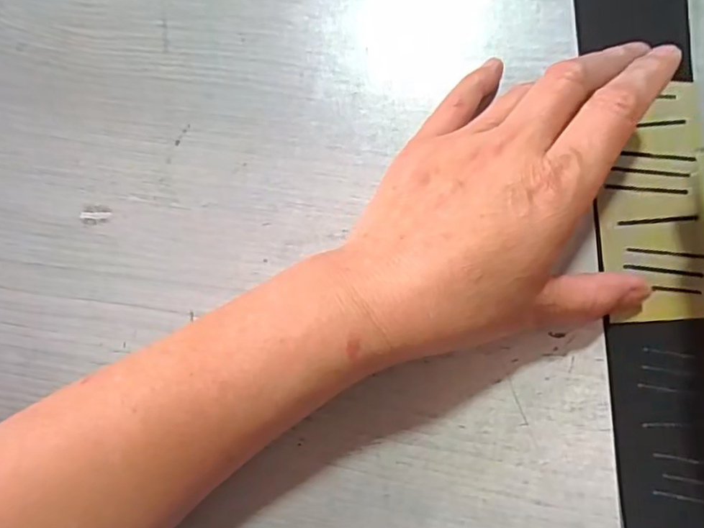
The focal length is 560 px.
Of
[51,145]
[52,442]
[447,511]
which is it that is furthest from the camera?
[51,145]

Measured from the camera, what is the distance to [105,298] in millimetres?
269

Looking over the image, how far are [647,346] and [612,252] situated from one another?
0.045m

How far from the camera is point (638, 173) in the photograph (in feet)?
0.917

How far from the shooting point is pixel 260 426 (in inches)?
8.28

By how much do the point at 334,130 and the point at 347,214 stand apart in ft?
0.139

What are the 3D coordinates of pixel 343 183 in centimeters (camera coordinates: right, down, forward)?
(-0.6, -3.9, 28.2)

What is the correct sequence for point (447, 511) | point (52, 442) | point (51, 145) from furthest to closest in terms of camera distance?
point (51, 145) → point (447, 511) → point (52, 442)

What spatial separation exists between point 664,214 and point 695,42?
0.085 metres

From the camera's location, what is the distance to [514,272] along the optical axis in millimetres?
221

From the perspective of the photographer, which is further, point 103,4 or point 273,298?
point 103,4

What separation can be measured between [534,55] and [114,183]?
0.711 ft

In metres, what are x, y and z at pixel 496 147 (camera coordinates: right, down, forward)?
(0.056, -0.045, 0.234)

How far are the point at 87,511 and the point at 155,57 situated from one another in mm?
222

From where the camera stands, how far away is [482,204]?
0.731ft

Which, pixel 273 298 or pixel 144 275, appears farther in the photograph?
pixel 144 275

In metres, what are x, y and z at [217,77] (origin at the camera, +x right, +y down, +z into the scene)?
(-0.070, -0.095, 0.290)

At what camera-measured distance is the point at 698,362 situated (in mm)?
263

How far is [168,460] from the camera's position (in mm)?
200

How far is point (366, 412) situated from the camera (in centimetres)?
25.8

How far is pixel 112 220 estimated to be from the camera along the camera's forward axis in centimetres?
27.8

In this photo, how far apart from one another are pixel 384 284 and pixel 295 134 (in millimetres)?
108

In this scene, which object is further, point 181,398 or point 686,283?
point 686,283
